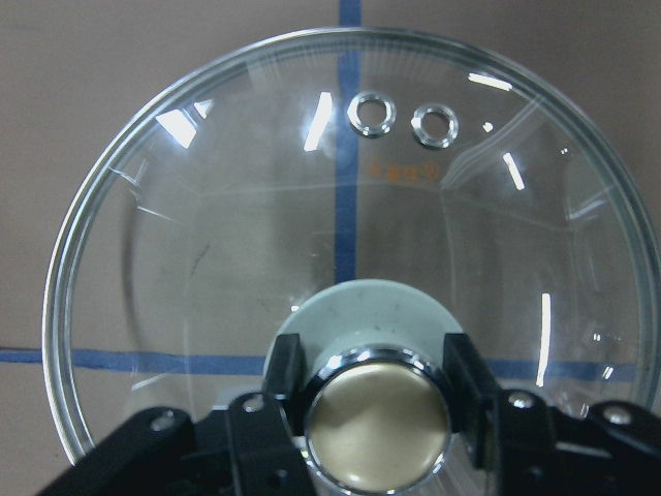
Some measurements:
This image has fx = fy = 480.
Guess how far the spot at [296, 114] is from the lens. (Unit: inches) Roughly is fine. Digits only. 8
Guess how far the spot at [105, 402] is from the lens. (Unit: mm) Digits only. 232
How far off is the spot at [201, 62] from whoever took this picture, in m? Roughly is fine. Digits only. 0.21
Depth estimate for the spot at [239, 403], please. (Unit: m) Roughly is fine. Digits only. 0.11
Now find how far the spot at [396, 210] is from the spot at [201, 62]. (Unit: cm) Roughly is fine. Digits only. 10
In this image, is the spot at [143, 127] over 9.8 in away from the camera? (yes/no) no
